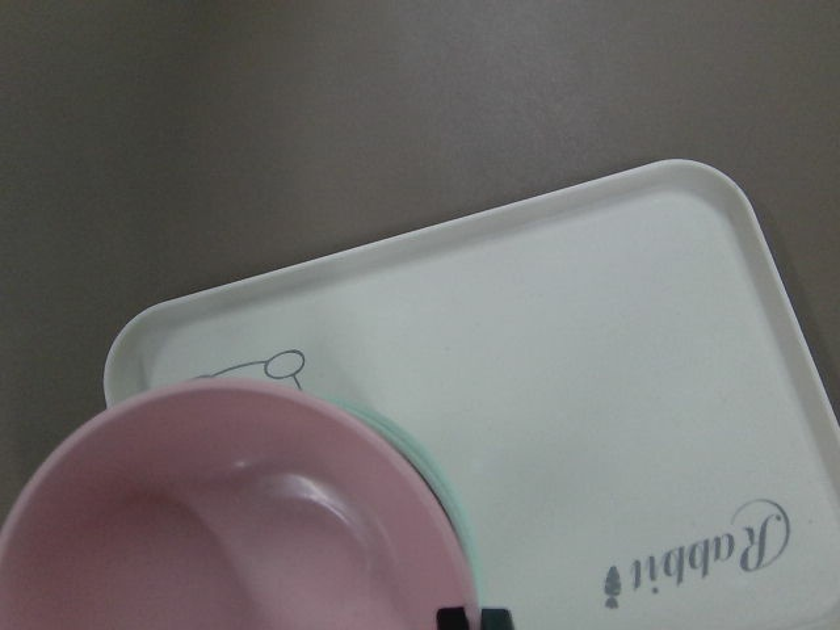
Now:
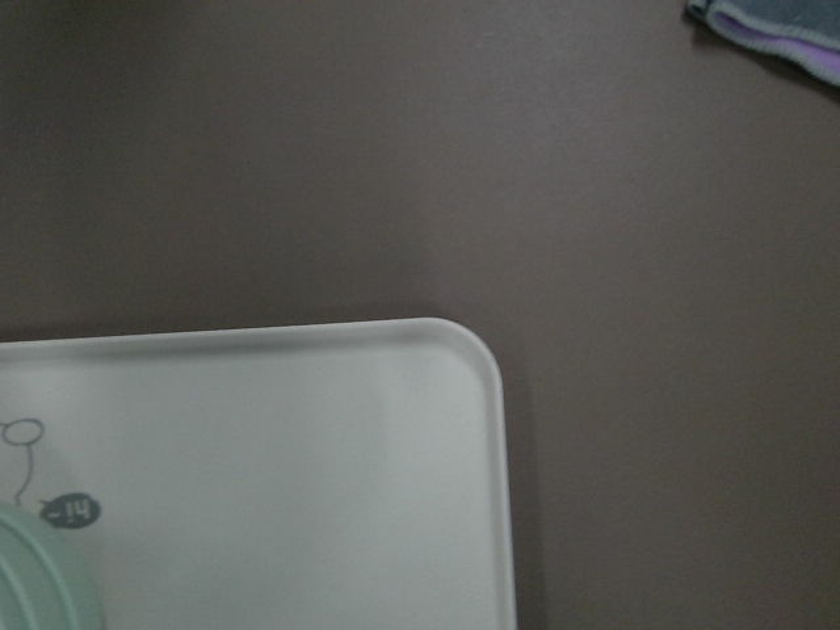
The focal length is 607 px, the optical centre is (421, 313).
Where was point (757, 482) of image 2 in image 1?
out of view
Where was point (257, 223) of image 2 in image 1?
[462, 113]
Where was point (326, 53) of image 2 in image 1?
out of view
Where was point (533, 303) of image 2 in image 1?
[759, 127]
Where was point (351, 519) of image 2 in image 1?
[640, 374]
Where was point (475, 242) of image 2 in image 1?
[683, 82]
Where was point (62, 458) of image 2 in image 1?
[332, 380]
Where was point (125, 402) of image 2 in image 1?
[380, 312]
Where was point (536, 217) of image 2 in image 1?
[736, 45]
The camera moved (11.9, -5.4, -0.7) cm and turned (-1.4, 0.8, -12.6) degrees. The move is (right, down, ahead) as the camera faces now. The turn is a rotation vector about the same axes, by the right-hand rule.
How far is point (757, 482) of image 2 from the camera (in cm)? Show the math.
In image 1: out of view, so can't triangulate
Estimated depth ≈ 28.6 cm
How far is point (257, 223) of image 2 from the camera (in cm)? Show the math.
In image 1: (462, 113)
Lens distortion: small
With the camera's turn undone = (462, 113) rotated by (1.4, -0.8, 12.6) degrees = (498, 110)
Disparity in x = 498 − 257 = 241 px
Pixels from centre = 498 − 421 = 77 px
Depth = (focal length × move right − pixels from centre × move ahead) / disparity = (607 × 11.9 − 77 × (-0.7)) / 241 = (7223.3 − (-53.9)) / 241 = 7277.2 / 241 = 30.2 cm
